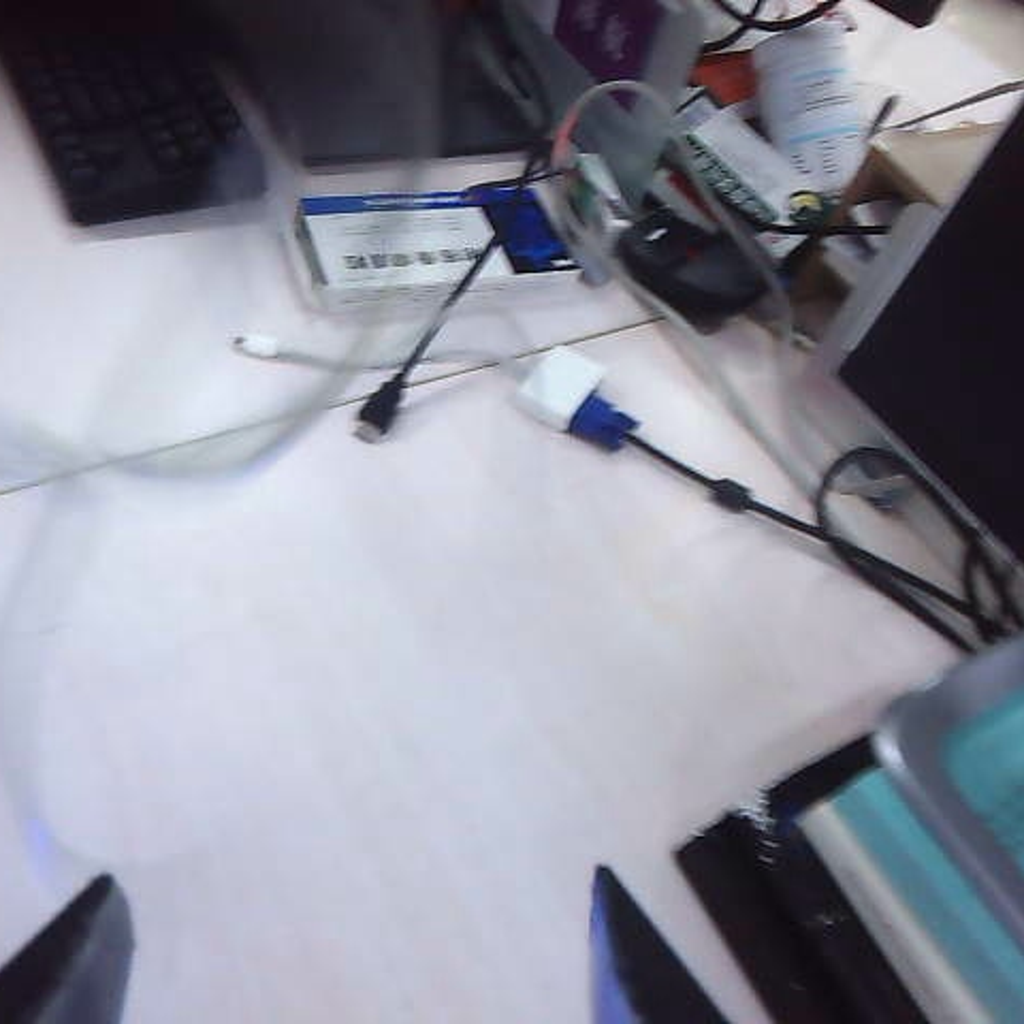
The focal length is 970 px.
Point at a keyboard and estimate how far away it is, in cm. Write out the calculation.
Location: (137, 126)
Opposite edges: (32, 127), (226, 95)
Apparent size = √((226 − 32)² + (127 − 95)²) = 197 px
Real size ≈ 14.1 cm
Distance from the camera = focal length × real size / apparent size = 970 × 14.1 / 197 = 69.4 cm
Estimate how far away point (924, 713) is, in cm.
42.0
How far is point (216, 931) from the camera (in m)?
0.412
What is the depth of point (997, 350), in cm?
35.5
